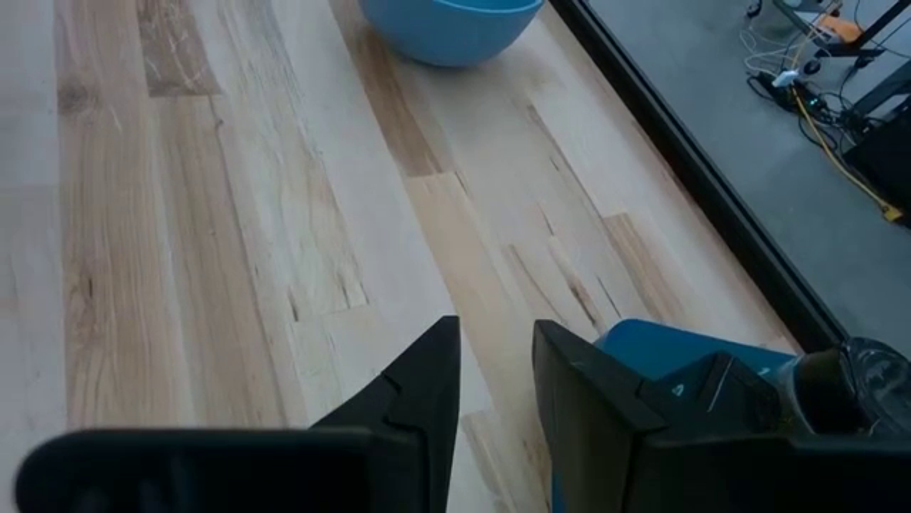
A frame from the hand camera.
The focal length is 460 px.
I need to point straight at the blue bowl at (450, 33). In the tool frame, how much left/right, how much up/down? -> left: 0.6 inches, up: 3.5 inches
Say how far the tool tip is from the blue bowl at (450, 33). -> 10.3 inches
